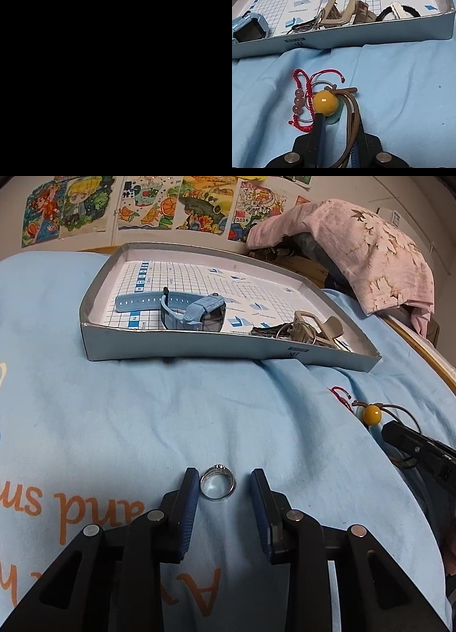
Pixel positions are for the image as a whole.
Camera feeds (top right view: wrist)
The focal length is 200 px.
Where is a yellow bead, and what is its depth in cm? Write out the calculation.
Position in the image: (323, 102)
Edge pixels: (322, 90), (330, 116)
Size in pixels = √((330 − 322)² + (116 − 90)²) = 27 px
True size ≈ 1.7 cm
Depth = focal length × true size / size in pixels = 200 × 1.7 / 27 = 12.6 cm
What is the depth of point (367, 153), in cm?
8.2
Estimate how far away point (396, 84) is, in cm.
13.0
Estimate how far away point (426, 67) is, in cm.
13.4
